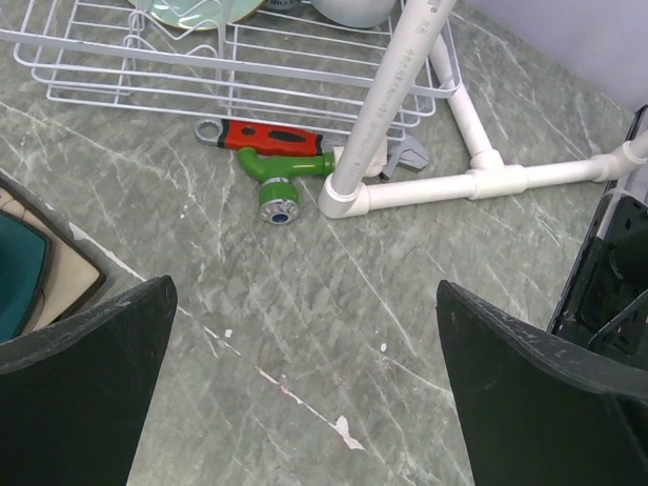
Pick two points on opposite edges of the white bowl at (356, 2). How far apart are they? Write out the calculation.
Actual size ~ 9.8 cm
Edges: (312, 4), (393, 4)
Size in pixels = 393 - 312 = 81 px
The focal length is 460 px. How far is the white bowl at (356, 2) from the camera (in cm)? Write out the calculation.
Distance from the camera = focal length * actual size / size in pixels = 460 * 9.8 / 81 = 55.7 cm
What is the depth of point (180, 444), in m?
0.355
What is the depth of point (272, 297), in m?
0.421
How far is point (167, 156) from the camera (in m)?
0.458
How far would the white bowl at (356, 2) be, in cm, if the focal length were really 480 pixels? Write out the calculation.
Distance from the camera = focal length * actual size / size in pixels = 480 * 9.8 / 81 = 58.1 cm
